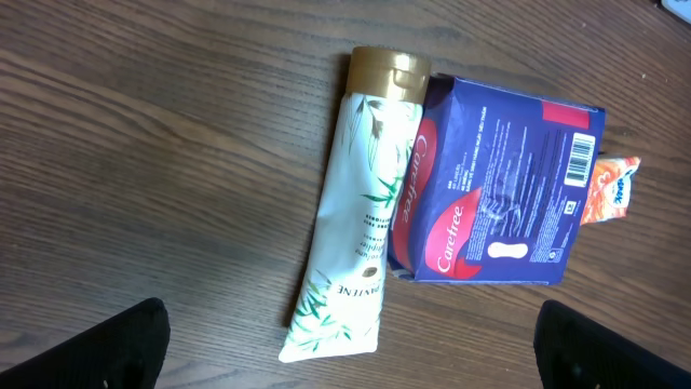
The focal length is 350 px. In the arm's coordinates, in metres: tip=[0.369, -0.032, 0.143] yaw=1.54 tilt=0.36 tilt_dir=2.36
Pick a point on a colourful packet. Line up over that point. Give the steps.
Colourful packet: pixel (615, 169)
Spot straight below the gripper: (291, 203)
Error right in the picture ≈ 0.239 m
Error up in the picture ≈ 0.021 m
Picture right, in the arm's axes = (cos(yaw), sin(yaw)) = (cos(1.54), sin(1.54)) = (0.031, 1.000)
Picture up, in the arm's axes = (-sin(yaw), cos(yaw)) = (-1.000, 0.031)
Move = error right · picture right + error up · picture up = 0.239 · (0.031, 1.000) + 0.021 · (-1.000, 0.031) = (-0.014, 0.240) m
New position = tip + move = (0.369, -0.032) + (-0.014, 0.240) = (0.355, 0.208) m
Length of the move = √((-0.014)² + 0.240²) = 0.240 m
Lined up before the move (within 0.02 m)? 0.240 ≥ 0.02, so no
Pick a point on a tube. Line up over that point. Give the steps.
Tube: pixel (335, 323)
Spot straight below the gripper: (291, 203)
Error right in the picture ≈ 0.024 m
Error up in the picture ≈ -0.075 m
Picture right, in the arm's axes = (cos(yaw), sin(yaw)) = (cos(1.54), sin(1.54)) = (0.031, 1.000)
Picture up, in the arm's axes = (-sin(yaw), cos(yaw)) = (-1.000, 0.031)
Move = error right · picture right + error up · picture up = 0.024 · (0.031, 1.000) + (-0.075) · (-1.000, 0.031) = (0.076, 0.022) m
New position = tip + move = (0.369, -0.032) + (0.076, 0.022) = (0.445, -0.010) m
Length of the move = √(0.076² + 0.022²) = 0.079 m
Lined up before the move (within 0.02 m)? 0.079 ≥ 0.02, so no
